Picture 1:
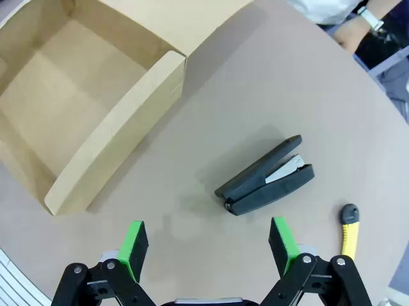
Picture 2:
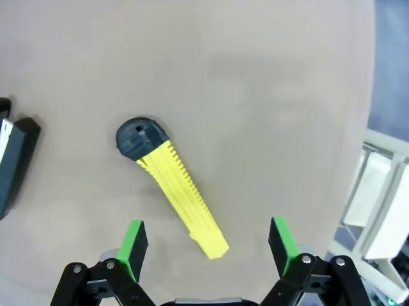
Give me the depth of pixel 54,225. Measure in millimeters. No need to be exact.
196 mm
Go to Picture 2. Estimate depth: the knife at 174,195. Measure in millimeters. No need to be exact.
185 mm
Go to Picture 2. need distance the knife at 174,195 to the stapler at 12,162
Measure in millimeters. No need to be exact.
148 mm
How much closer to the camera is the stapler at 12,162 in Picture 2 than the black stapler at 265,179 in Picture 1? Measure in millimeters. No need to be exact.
104 mm
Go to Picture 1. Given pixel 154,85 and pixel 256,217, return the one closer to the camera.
pixel 154,85
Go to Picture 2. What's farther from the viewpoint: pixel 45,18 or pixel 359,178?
pixel 359,178
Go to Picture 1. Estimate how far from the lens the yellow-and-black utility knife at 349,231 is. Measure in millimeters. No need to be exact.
274 mm
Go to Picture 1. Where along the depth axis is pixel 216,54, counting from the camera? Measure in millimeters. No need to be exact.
294 mm
